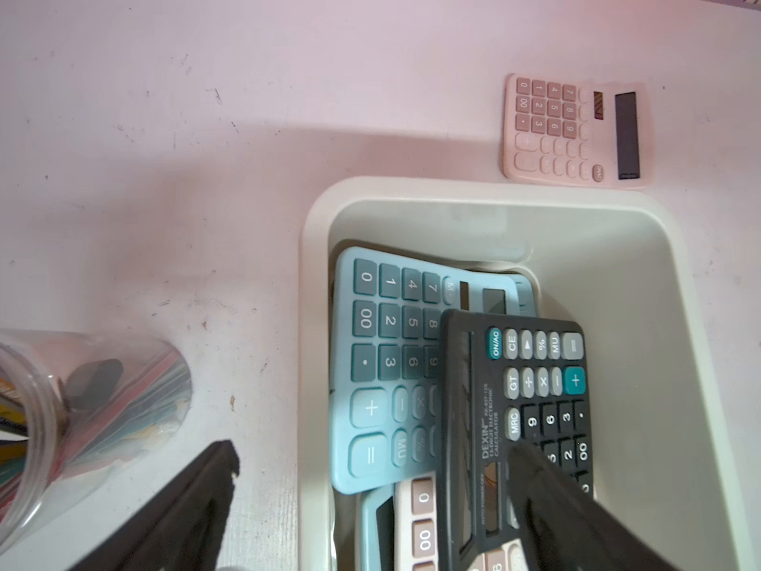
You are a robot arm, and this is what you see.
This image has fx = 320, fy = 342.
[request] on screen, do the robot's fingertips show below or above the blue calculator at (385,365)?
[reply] below
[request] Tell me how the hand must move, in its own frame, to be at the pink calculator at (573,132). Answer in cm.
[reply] 21.8 right, 6.7 up and 30.5 forward
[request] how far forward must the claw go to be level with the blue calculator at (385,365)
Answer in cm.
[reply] 7.4
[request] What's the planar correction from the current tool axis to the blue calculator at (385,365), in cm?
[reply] 0.9 right and 2.9 down
